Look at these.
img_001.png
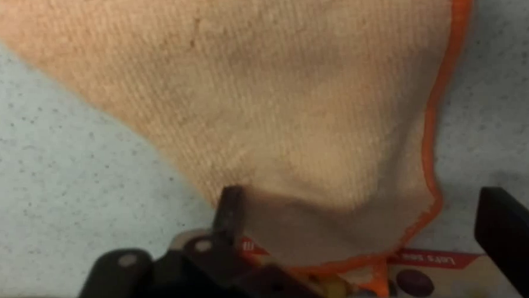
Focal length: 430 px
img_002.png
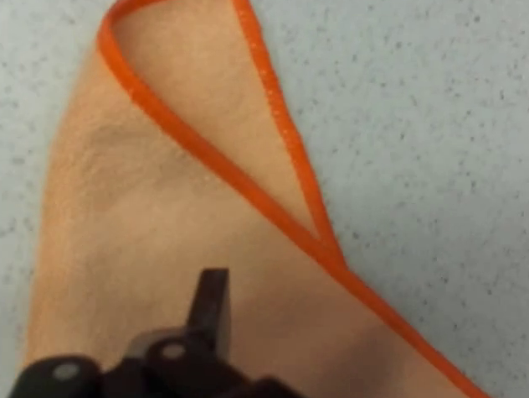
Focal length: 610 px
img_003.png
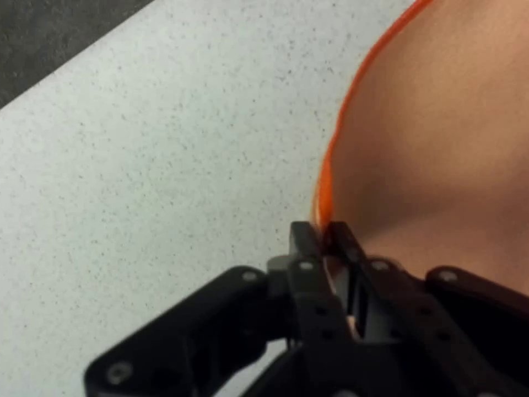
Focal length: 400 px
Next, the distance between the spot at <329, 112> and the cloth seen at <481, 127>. ~7.9 centimeters
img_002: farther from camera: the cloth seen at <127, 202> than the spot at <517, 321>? no
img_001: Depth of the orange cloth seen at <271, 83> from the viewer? ~15.5 centimeters
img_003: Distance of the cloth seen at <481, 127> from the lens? ~21.9 centimeters
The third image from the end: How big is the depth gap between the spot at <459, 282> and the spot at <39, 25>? ~4.1 centimeters
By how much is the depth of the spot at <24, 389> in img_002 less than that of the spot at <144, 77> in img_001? 5.1 centimeters
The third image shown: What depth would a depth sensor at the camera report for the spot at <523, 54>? ~20.5 centimeters
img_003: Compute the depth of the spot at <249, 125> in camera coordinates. ~24.0 centimeters
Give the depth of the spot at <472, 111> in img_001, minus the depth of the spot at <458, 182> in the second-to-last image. -6.6 centimeters
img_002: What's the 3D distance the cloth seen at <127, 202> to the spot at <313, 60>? ~7.7 centimeters
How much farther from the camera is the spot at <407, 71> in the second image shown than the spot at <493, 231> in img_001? 7.2 centimeters
